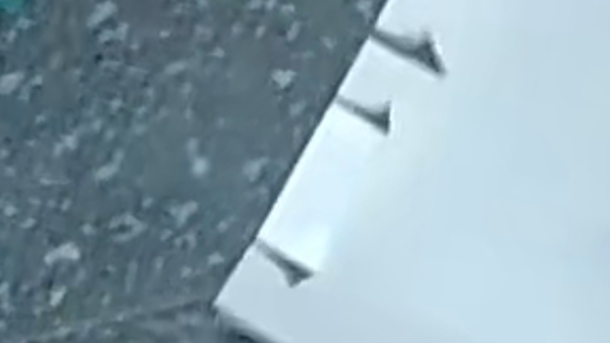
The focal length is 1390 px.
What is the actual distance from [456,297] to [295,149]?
0.15m

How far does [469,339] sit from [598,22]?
0.26 metres

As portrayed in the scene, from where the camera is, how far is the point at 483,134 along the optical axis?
0.91 metres

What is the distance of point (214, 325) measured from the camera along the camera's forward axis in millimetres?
849

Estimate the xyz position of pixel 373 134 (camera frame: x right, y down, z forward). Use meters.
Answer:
(0.045, -0.024, 0.904)

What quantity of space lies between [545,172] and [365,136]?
119 mm

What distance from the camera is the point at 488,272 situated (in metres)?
0.86

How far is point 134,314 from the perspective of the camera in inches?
33.79

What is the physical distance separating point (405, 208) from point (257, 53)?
0.17m

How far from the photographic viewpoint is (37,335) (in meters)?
0.85

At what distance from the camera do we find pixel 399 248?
0.87 metres

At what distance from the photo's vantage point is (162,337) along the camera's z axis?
84.9 centimetres

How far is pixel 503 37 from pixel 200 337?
29.4 cm

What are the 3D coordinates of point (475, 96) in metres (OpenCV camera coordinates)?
(0.114, -0.050, 0.921)

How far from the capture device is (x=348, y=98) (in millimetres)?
912

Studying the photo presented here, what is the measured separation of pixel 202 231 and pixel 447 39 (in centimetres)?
21.4

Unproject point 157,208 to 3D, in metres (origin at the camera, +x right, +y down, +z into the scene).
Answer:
(-0.095, 0.024, 0.901)

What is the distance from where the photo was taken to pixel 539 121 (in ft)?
3.00
